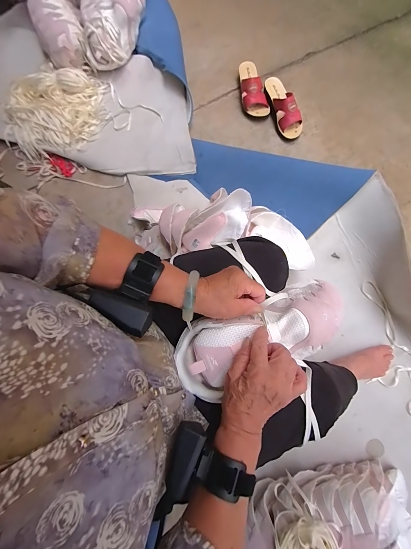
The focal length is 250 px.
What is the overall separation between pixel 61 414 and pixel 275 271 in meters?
0.308

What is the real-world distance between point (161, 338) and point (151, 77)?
0.974 m

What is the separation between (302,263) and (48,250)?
1.954 feet

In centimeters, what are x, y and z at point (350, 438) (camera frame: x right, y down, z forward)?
(40.4, 44.9, 64.9)

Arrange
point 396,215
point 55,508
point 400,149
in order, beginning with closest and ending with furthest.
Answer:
point 55,508 < point 396,215 < point 400,149

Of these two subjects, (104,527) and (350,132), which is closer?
(104,527)

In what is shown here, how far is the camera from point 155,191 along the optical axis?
89.4cm

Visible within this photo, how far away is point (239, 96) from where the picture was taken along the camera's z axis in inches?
35.69

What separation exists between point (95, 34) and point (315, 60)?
30.17 inches

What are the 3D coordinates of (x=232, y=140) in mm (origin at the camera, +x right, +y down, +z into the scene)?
(104, -476, 897)

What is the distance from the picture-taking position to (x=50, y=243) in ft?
0.874

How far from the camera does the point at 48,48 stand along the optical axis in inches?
36.13

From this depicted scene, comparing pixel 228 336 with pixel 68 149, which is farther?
pixel 68 149

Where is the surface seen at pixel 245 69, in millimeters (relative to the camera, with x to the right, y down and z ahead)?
(152, -731, 903)

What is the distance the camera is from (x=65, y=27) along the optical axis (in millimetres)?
870

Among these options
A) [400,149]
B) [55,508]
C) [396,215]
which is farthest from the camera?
[400,149]

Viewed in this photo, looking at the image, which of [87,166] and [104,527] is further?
[87,166]

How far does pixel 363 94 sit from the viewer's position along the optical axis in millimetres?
857

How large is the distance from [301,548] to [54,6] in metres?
1.626

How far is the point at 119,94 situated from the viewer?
949 mm

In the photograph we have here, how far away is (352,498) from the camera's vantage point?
1.772 feet

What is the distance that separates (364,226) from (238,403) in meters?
0.704

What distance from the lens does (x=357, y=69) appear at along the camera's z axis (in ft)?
2.856
